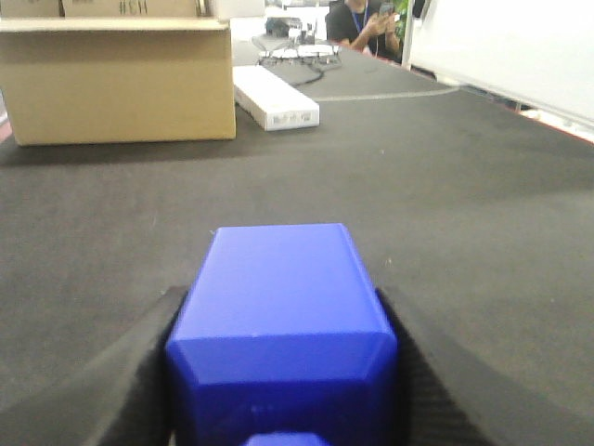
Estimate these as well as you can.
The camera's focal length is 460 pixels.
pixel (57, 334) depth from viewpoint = 46.0 cm
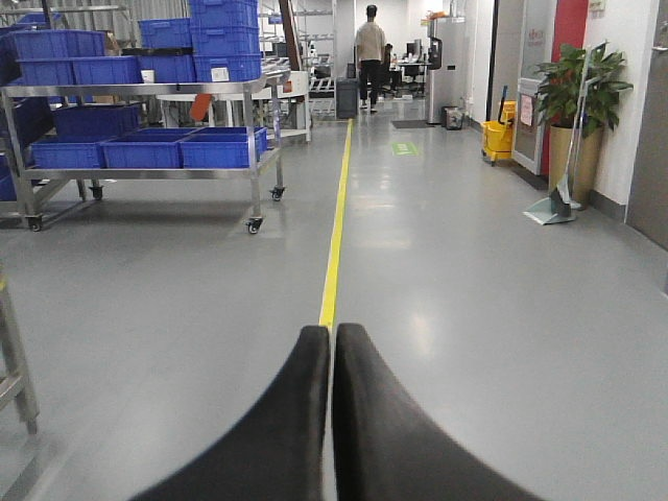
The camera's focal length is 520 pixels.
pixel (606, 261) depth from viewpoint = 258.7 cm
